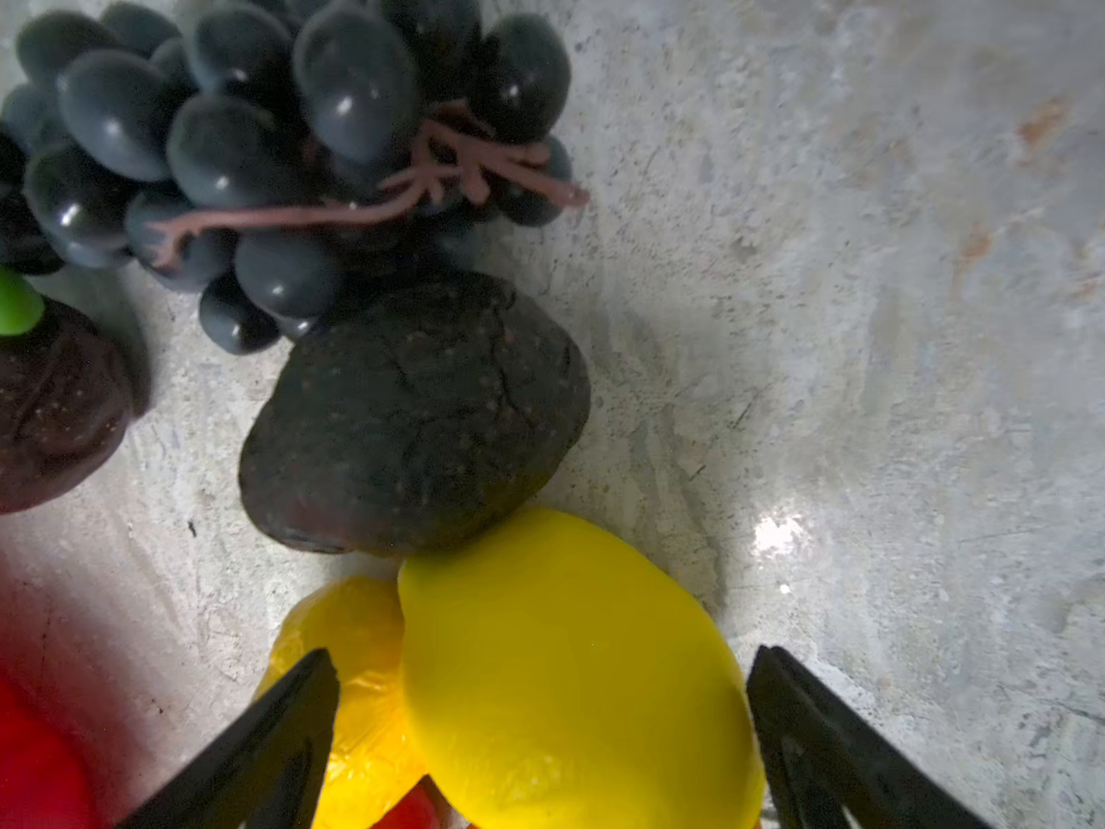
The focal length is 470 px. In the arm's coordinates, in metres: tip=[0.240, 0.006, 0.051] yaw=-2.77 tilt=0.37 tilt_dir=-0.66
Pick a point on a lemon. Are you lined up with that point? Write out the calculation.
Lemon: pixel (577, 724)
Where the gripper would land: (537, 674)
Offset right in the image: about 0.009 m
Offset up in the image: about 0.002 m
Image right, in the arm's axes = (cos(yaw), sin(yaw)) = (cos(-2.77), sin(-2.77)) = (-0.932, -0.363)
Image up, in the arm's axes = (-sin(yaw), cos(yaw)) = (0.363, -0.932)
Move = offset right * image right + offset up * image up = 0.009 * (-0.932, -0.363) + 0.002 * (0.363, -0.932) = (-0.008, -0.005) m
New position = tip + move = (0.240, 0.006) + (-0.008, -0.005) = (0.232, 0.001) m
Length of the move = sqrt((-0.008)^2 + (-0.005)^2) = 0.009 m
Lined up (within 0.02 m)? 0.009 < 0.02, so yes
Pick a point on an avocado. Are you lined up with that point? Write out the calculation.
Avocado: pixel (414, 416)
Where the gripper would land: (537, 674)
Offset right in the image: about -0.020 m
Offset up in the image: about 0.051 m
Image right, in the arm's axes = (cos(yaw), sin(yaw)) = (cos(-2.77), sin(-2.77)) = (-0.932, -0.363)
Image up, in the arm's axes = (-sin(yaw), cos(yaw)) = (0.363, -0.932)
Move = offset right * image right + offset up * image up = -0.020 * (-0.932, -0.363) + 0.051 * (0.363, -0.932) = (0.037, -0.040) m
New position = tip + move = (0.240, 0.006) + (0.037, -0.040) = (0.277, -0.034) m
Length of the move = sqrt(0.037^2 + (-0.040)^2) = 0.054 m
Lined up (within 0.02 m)? 0.054 >= 0.02, so no
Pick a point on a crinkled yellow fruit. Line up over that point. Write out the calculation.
Crinkled yellow fruit: pixel (355, 631)
Where the gripper would land: (537, 674)
Offset right in the image: about -0.050 m
Offset up in the image: about -0.005 m, ignoring height (the point only appears above the landing spot because of the viewpoint)
Image right, in the arm's axes = (cos(yaw), sin(yaw)) = (cos(-2.77), sin(-2.77)) = (-0.932, -0.363)
Image up, in the arm's axes = (-sin(yaw), cos(yaw)) = (0.363, -0.932)
Move = offset right * image right + offset up * image up = -0.050 * (-0.932, -0.363) + (-0.005) * (0.363, -0.932) = (0.045, 0.023) m
New position = tip + move = (0.240, 0.006) + (0.045, 0.023) = (0.285, 0.029) m
Length of the move = sqrt(0.045^2 + 0.023^2) = 0.051 m
Lined up already (within 0.02 m)? 0.051 >= 0.02, so no
